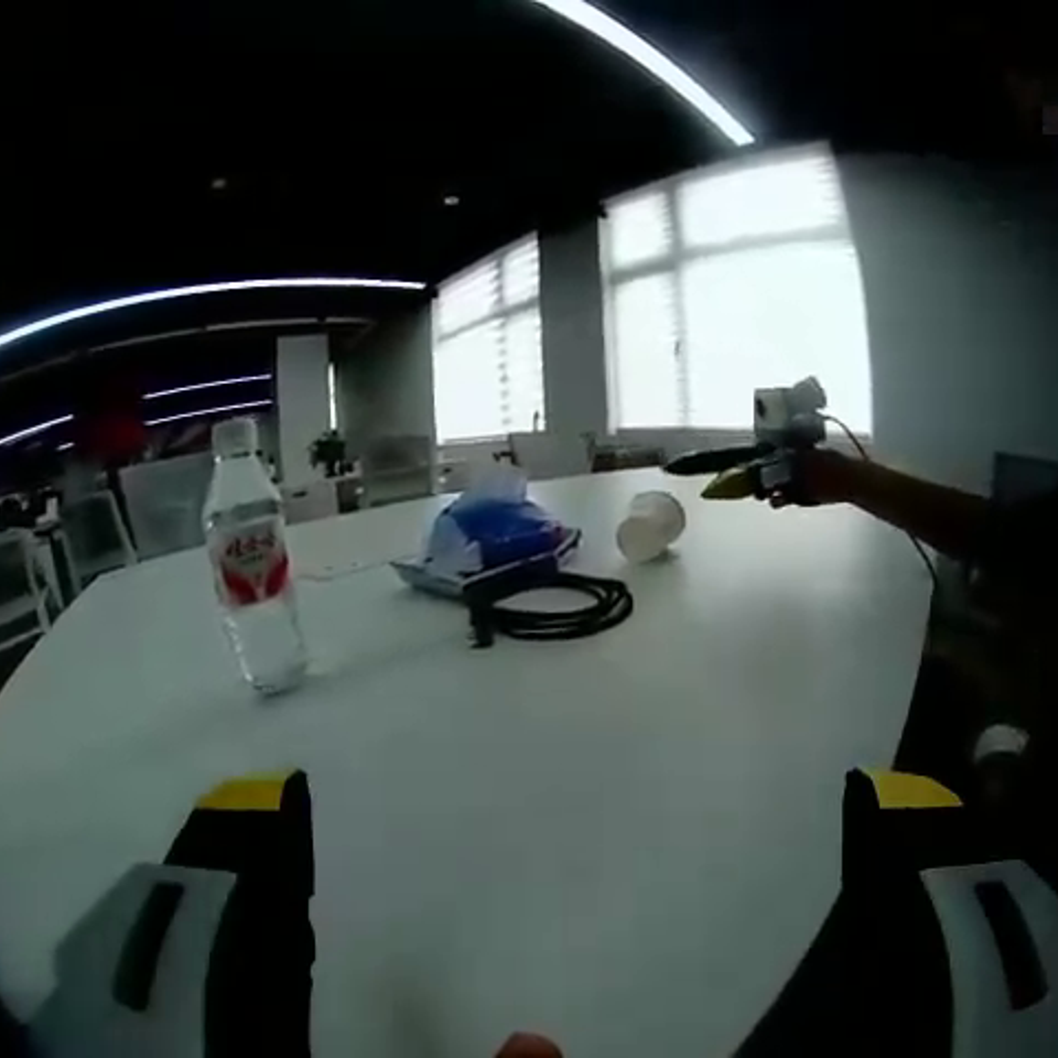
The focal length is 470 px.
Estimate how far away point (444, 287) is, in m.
4.422
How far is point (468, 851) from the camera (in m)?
0.146
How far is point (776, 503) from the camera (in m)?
0.505
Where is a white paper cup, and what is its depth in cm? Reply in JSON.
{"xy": [651, 525], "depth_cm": 51.4}
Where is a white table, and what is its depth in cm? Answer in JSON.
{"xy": [620, 752], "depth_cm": 20.7}
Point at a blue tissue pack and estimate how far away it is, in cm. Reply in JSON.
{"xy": [483, 536], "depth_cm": 45.3}
